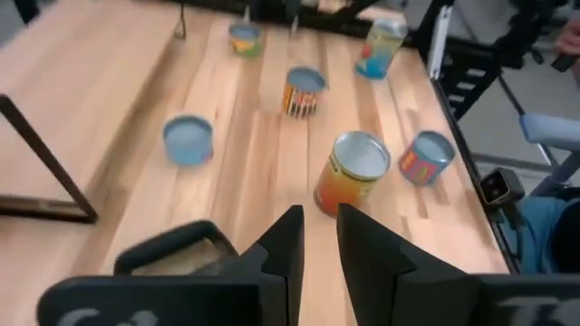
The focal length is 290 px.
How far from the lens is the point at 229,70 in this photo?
1.785 feet

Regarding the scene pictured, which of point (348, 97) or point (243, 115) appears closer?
point (243, 115)

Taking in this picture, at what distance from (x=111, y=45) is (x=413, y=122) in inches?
20.94

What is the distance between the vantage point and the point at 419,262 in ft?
0.208

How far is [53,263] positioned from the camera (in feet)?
0.982

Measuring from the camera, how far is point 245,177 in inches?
16.06

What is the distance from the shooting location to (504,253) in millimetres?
414

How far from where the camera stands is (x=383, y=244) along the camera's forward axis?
72mm

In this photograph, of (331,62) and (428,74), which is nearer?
(331,62)

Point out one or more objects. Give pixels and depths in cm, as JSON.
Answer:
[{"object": "orange can", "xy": [352, 172], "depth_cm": 31.8}]

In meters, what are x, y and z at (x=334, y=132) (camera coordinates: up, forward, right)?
(0.056, 0.495, 0.071)

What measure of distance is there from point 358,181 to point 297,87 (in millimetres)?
205

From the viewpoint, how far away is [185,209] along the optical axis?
362mm

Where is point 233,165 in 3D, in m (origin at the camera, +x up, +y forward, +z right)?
(0.001, 0.416, -0.084)

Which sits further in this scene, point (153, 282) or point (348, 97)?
point (348, 97)

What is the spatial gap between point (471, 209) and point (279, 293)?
0.493 meters

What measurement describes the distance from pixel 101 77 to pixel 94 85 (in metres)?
0.019

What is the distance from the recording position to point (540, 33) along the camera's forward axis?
28.05 inches
